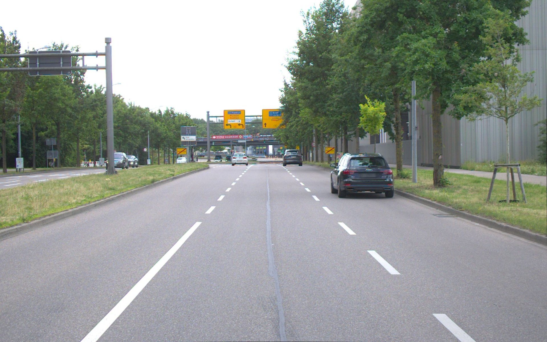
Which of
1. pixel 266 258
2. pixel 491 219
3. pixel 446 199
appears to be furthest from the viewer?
pixel 446 199

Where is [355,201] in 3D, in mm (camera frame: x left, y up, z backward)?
(-2482, -991, -28736)

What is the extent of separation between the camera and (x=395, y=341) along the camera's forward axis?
7796 millimetres

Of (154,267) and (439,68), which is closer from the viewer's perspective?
(154,267)

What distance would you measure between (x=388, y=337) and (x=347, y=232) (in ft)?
33.7

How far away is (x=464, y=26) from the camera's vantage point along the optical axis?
3253cm

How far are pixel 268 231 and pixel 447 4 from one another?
17616 mm

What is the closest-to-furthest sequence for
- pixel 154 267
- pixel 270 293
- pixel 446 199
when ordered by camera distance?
1. pixel 270 293
2. pixel 154 267
3. pixel 446 199

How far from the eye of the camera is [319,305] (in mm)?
9610

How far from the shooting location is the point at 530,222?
18.6 metres

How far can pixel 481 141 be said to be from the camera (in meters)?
63.9

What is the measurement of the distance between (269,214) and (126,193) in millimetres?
7862

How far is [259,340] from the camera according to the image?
7.88 meters

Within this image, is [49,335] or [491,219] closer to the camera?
[49,335]

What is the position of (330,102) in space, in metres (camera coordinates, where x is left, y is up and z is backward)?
(-4.36, 4.76, -71.81)

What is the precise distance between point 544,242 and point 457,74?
16.4 metres

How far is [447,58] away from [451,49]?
138 cm

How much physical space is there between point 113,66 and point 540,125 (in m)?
29.2

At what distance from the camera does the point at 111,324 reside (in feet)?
28.0

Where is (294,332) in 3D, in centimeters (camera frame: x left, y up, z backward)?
(-19, -138, -825)

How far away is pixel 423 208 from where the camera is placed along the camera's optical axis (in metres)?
25.5

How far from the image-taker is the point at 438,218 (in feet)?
72.8

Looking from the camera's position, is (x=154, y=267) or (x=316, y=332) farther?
(x=154, y=267)
